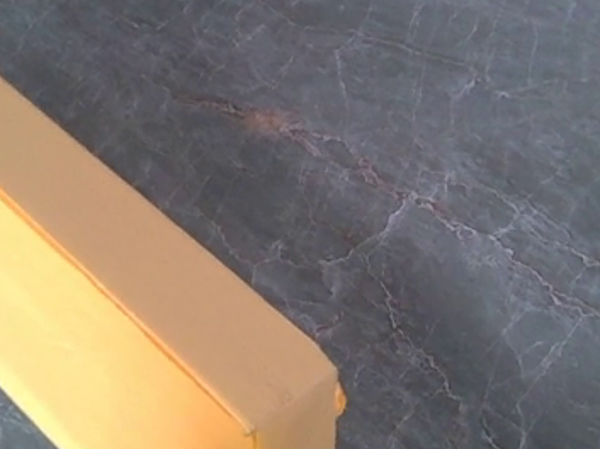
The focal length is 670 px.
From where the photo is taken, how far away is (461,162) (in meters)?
0.253

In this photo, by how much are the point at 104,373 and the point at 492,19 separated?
234 mm

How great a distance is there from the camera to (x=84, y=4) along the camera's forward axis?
27.8cm

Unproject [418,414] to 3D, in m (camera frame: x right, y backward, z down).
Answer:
(0.038, -0.212, 0.060)

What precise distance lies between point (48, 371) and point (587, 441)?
17.2 centimetres

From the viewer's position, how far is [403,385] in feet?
0.708

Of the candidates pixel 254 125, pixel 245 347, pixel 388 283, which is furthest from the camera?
pixel 254 125

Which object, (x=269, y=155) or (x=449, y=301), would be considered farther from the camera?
(x=269, y=155)

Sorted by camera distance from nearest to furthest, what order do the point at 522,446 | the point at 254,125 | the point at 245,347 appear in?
the point at 245,347 → the point at 522,446 → the point at 254,125

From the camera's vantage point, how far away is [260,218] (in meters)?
0.239

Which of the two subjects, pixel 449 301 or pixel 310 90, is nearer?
pixel 449 301

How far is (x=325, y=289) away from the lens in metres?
0.229

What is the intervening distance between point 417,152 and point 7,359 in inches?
6.99

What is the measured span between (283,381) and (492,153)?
18.3 centimetres

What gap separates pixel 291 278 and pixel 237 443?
127 millimetres

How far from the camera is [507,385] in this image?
0.714 feet

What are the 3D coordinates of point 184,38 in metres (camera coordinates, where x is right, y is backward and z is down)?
(-0.048, -0.272, -0.076)

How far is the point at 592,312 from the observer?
0.755 ft

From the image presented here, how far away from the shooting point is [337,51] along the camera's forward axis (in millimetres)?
272

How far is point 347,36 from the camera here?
0.276 metres

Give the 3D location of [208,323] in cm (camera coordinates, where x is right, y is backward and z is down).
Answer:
(-1.4, -9.7, 1.5)

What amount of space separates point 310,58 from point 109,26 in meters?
0.084

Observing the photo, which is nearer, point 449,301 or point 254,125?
point 449,301
